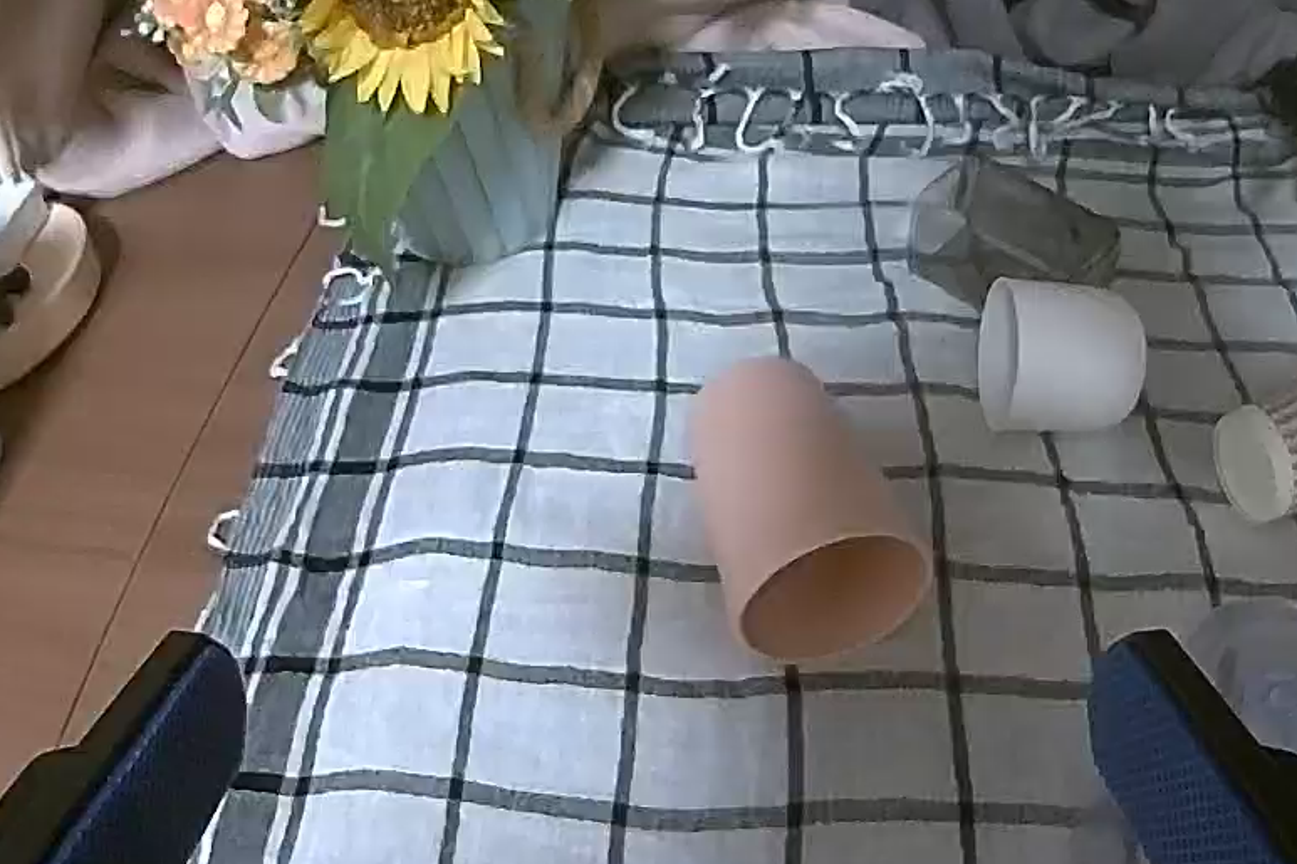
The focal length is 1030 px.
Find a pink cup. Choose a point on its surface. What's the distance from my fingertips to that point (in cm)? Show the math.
Where the fingertips would meet: pixel (663, 614), depth ≈ 13.1 cm
Pink cup: pixel (841, 598), depth ≈ 39.3 cm
Forward = object depth - fingertip depth = 39.3 - 13.1 = 26.2 cm
Right of the fingertips ≈ 6.9 cm
Down from the fingertips ≈ 6.4 cm
Total distance = sqrt(forward^2 + right^2 + down^2) = sqrt(26.2^2 + 6.9^2 + 6.4^2) = 27.8 cm
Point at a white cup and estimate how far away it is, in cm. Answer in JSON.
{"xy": [1056, 348], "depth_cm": 42.7}
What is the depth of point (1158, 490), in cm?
43.4
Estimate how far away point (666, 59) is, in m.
0.663
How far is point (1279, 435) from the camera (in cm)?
38.7
